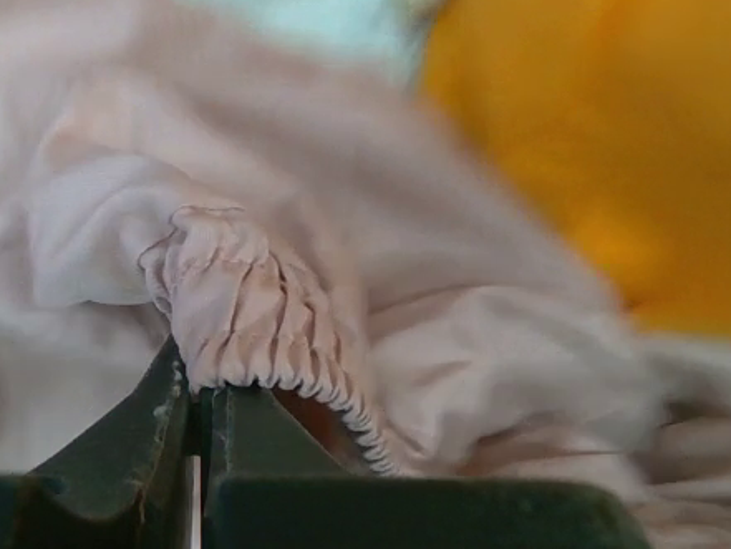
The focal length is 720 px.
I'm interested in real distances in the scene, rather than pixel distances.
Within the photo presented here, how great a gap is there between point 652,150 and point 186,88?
0.129 m

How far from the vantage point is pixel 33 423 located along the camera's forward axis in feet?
0.580

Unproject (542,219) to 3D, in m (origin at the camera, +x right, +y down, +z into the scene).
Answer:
(0.051, -0.016, 0.224)

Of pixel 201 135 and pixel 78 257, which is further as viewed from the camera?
pixel 201 135

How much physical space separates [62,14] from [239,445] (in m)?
0.164

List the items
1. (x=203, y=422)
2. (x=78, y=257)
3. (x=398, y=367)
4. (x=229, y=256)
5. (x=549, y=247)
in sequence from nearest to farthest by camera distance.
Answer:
(x=203, y=422) < (x=229, y=256) < (x=78, y=257) < (x=398, y=367) < (x=549, y=247)

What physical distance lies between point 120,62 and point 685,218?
0.160m

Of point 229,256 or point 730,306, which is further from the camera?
point 730,306

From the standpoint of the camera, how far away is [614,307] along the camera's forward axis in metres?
0.224

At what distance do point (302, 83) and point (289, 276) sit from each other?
11.2 cm

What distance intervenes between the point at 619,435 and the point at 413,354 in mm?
78

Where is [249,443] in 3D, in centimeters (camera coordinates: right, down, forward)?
(-1.4, 2.0, 8.6)

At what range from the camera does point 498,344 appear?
211mm

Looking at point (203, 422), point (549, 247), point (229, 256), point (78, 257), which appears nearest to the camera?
point (203, 422)

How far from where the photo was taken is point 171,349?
0.409 ft

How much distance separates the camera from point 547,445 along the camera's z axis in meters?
0.224

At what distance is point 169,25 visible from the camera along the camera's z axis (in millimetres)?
216

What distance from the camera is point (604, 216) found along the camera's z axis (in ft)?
0.712

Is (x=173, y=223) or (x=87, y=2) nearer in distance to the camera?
(x=173, y=223)

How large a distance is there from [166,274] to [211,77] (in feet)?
0.342

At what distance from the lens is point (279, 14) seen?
0.248m

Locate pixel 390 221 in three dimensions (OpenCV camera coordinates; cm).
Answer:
(0.6, -1.6, 21.5)

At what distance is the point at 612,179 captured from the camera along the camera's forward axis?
211 millimetres
